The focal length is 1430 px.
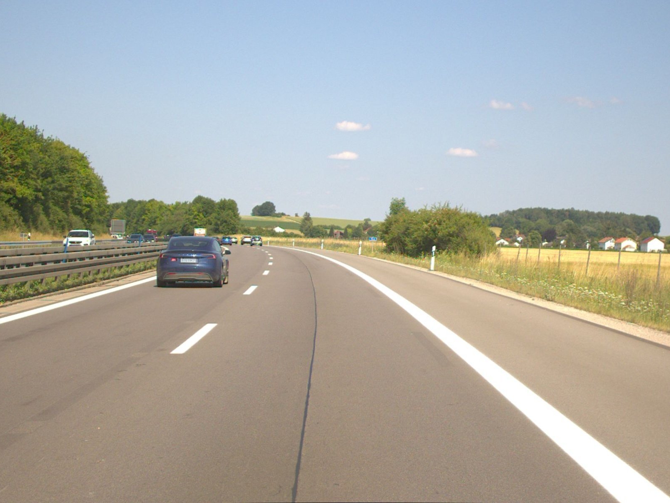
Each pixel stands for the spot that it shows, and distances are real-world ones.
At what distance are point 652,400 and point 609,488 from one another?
4.72 meters

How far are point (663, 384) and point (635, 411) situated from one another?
7.96ft

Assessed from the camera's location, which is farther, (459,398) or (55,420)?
(459,398)

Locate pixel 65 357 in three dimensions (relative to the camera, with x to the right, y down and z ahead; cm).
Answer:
(-321, 126, 1715)

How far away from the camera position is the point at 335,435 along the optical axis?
10.7m

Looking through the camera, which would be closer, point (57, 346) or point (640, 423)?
point (640, 423)

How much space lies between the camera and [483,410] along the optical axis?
12.3 metres

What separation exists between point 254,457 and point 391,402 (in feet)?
10.5

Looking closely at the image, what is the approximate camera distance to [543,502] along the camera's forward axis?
811 cm

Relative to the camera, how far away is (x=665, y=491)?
847 cm

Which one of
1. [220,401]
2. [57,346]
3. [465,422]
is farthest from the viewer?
[57,346]

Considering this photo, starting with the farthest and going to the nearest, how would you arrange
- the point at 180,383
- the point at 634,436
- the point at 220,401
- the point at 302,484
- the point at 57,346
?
the point at 57,346, the point at 180,383, the point at 220,401, the point at 634,436, the point at 302,484

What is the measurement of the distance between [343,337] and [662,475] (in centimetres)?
1148

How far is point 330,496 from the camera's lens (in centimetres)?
823

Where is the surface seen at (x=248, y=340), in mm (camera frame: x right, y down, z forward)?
(-1211, 1232, 20008)

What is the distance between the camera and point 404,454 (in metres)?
9.86

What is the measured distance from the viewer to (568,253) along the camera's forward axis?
4989 cm

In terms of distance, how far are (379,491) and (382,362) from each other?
8.33 meters

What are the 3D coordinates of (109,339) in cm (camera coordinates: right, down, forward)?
(-309, 121, 1976)

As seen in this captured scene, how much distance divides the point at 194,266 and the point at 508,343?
1894cm

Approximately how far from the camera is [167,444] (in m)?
10.3

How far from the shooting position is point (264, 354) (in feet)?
57.9

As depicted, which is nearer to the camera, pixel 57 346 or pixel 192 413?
pixel 192 413
